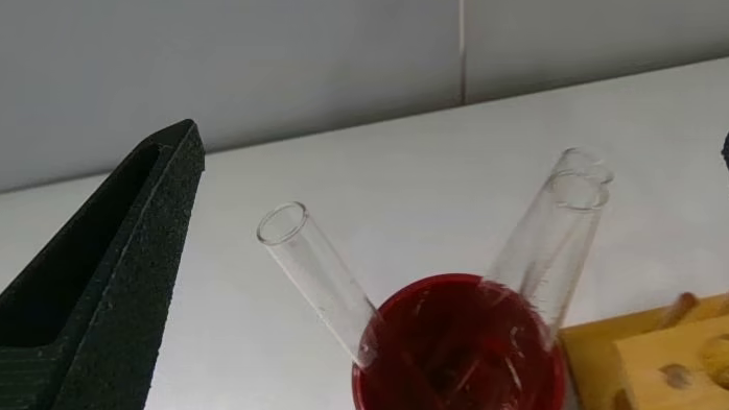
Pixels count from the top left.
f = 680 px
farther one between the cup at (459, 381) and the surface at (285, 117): The surface at (285, 117)
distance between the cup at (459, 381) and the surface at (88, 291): 23.8 cm
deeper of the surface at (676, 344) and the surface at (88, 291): The surface at (676, 344)
